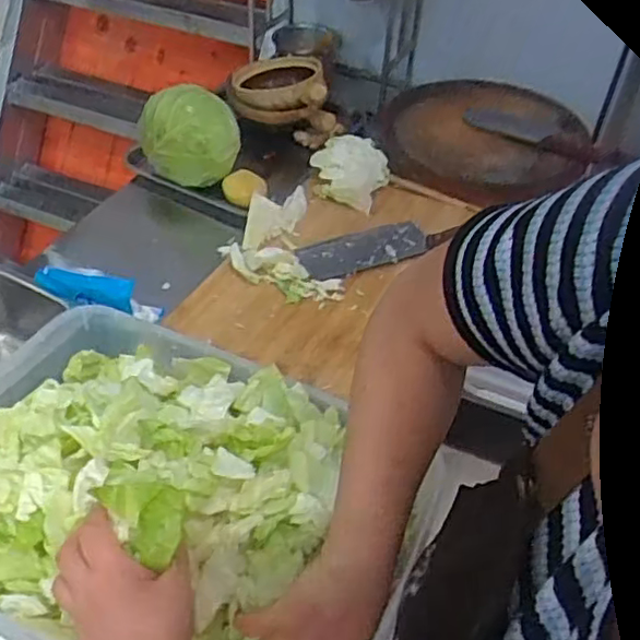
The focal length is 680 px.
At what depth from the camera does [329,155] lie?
3.646ft

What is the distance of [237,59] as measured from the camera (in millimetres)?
1686

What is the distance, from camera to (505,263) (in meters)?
0.355

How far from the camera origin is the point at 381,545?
1.638ft

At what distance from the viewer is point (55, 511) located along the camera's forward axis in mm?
542

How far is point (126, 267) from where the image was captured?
1.041 metres

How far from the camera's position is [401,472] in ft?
1.577

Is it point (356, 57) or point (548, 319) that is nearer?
point (548, 319)

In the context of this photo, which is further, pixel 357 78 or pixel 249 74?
pixel 357 78

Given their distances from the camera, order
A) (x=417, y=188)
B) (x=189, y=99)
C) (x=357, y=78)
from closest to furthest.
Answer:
(x=189, y=99), (x=417, y=188), (x=357, y=78)

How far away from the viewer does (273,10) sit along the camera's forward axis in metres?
1.491

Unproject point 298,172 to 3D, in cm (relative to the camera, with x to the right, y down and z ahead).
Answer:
(-3.7, -26.0, 119.1)

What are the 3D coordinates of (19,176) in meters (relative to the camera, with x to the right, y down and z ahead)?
(-0.823, -0.393, 1.855)

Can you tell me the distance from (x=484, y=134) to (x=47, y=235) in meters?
1.151

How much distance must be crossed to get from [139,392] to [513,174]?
0.806 m

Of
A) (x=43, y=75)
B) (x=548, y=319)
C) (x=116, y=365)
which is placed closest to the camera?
(x=548, y=319)

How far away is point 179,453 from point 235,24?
4.391 feet

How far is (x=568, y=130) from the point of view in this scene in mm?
1259

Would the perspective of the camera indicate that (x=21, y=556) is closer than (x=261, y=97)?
Yes

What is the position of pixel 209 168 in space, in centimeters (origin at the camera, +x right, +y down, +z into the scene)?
(-17.5, -23.9, 107.1)

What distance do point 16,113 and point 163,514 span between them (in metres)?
1.587

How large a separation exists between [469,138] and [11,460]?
90.5 cm

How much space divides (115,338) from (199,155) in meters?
0.409
